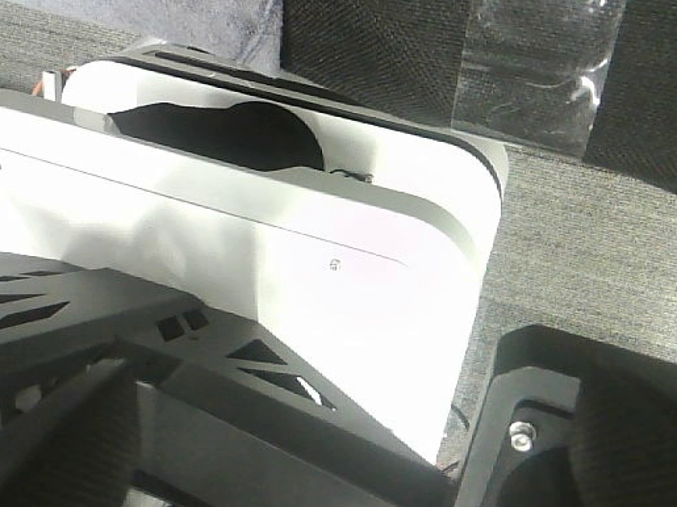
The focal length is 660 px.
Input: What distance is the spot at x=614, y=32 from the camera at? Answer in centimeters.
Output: About 19.9 centimeters from the camera.
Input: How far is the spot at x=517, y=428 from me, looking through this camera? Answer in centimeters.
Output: About 21.5 centimeters.
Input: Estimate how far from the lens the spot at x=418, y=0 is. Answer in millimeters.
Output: Roughly 214 millimeters.
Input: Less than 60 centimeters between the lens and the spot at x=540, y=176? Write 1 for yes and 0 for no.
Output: 0
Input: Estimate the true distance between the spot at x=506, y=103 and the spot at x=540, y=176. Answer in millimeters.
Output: Roughly 867 millimeters in a straight line.
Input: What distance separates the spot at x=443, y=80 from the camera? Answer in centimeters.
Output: Roughly 22.2 centimeters.
